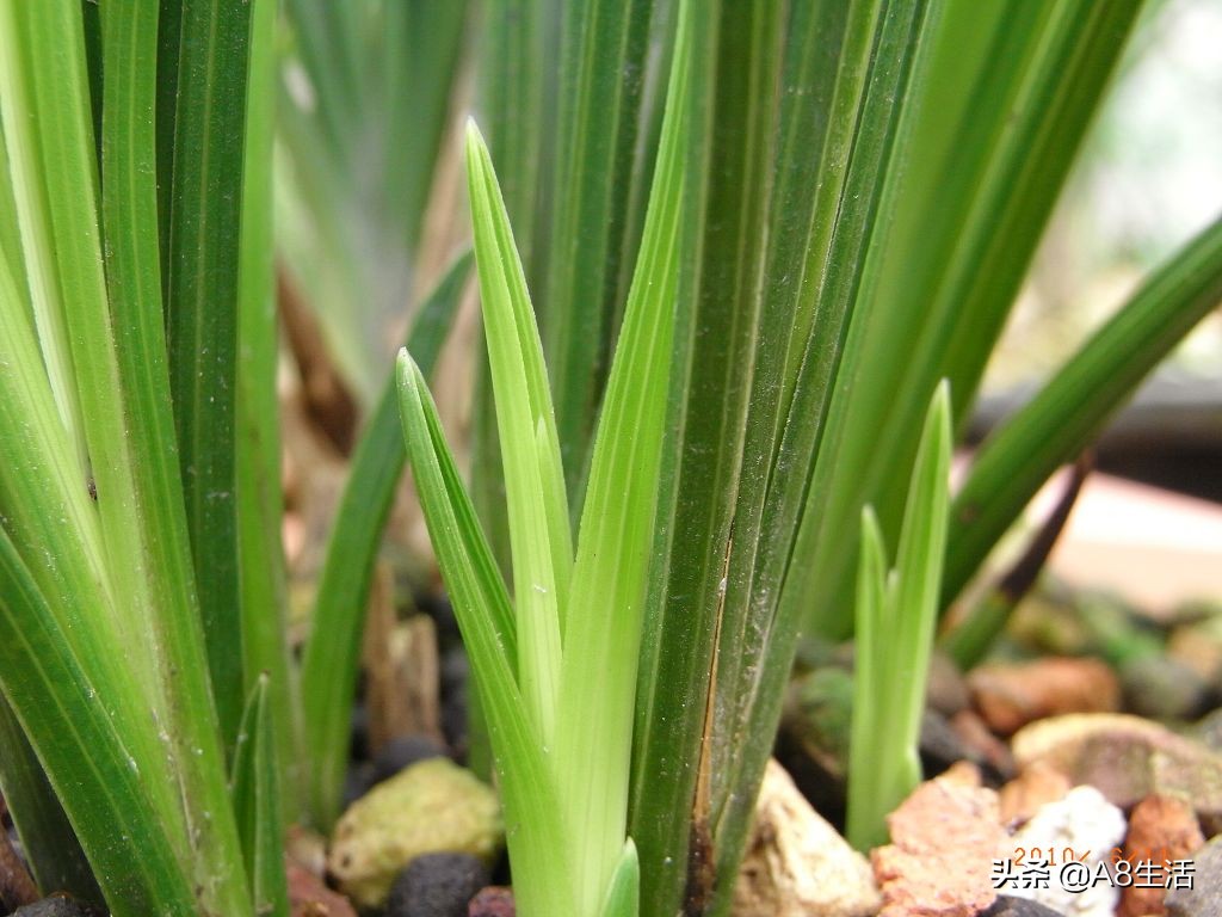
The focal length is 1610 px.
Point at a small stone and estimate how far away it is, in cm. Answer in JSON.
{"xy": [1041, 691], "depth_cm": 19.7}
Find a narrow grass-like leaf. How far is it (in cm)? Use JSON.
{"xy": [520, 442], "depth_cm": 12.4}
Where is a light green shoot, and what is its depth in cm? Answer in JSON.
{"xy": [896, 638], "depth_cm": 14.8}
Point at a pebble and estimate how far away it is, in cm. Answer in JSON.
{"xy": [412, 826], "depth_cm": 15.4}
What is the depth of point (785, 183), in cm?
12.0
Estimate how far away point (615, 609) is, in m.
0.124
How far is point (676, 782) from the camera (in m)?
0.127
